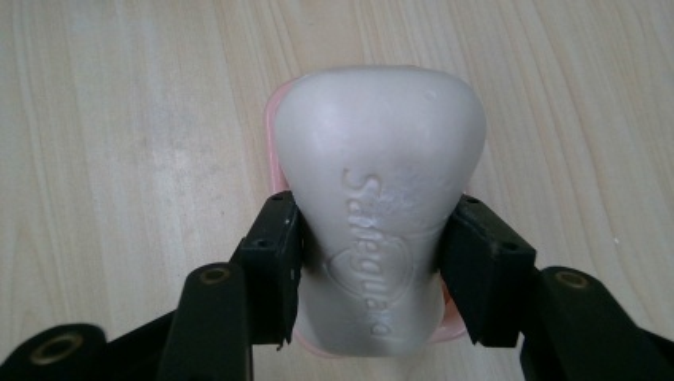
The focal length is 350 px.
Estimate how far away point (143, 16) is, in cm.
19.2
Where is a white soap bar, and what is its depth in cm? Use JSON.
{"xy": [380, 124], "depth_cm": 7.5}
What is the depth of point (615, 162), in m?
0.18
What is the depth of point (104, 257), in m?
0.17
